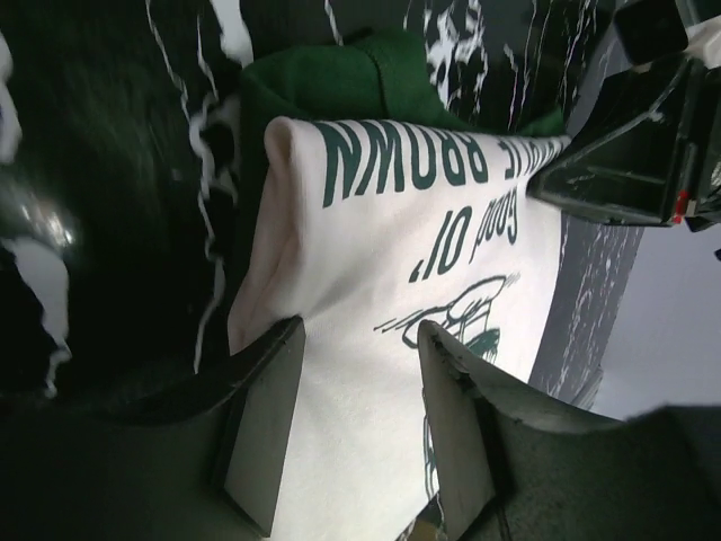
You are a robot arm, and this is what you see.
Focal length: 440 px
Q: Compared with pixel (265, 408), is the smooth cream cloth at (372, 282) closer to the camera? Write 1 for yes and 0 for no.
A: 0
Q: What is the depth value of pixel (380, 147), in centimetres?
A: The depth is 13.6 centimetres.
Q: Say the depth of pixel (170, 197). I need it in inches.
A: It's about 4.5 inches away.
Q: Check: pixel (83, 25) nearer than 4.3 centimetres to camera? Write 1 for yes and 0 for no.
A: 0
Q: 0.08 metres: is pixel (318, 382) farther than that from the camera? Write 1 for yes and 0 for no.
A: 1
